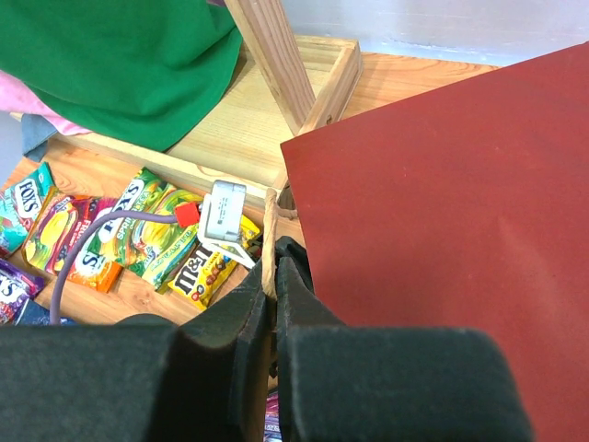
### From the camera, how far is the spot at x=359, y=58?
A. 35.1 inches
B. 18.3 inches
B.

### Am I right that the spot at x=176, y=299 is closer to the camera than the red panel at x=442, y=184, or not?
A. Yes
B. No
B.

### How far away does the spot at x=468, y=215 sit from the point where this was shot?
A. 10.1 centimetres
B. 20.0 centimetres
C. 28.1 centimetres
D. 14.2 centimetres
B.

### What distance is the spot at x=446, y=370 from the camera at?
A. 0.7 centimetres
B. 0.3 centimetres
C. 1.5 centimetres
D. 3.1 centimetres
D.

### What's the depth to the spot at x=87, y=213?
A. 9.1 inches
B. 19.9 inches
B.

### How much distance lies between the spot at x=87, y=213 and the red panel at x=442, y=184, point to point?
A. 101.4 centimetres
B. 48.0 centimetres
B.

